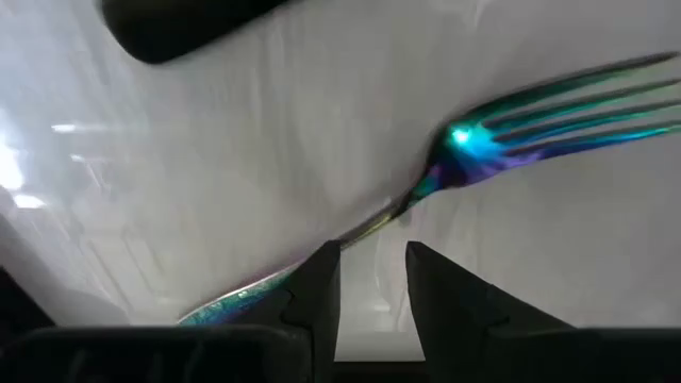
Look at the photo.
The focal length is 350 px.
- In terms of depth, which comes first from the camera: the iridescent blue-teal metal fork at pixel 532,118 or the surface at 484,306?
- The surface at 484,306.
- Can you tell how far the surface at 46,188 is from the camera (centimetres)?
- 10.1 centimetres.
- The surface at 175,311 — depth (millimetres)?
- 141 millimetres.
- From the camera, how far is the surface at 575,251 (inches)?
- 4.7 inches.
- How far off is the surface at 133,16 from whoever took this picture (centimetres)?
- 7.1 centimetres.
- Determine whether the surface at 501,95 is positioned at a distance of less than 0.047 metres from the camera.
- Nope.
